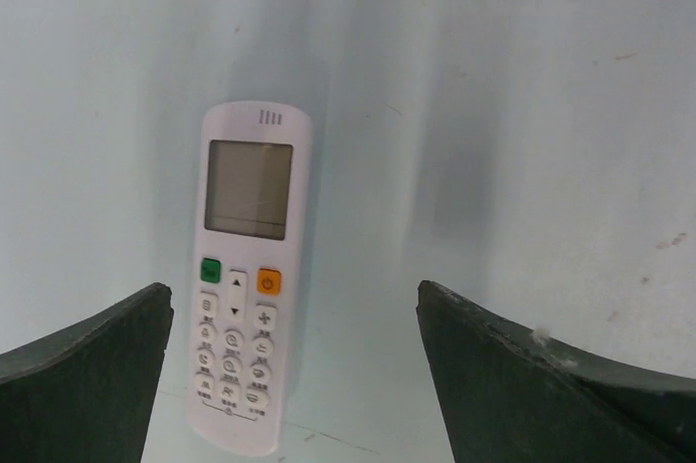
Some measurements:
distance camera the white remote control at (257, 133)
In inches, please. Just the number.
6.3

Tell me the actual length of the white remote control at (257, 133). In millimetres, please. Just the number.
142

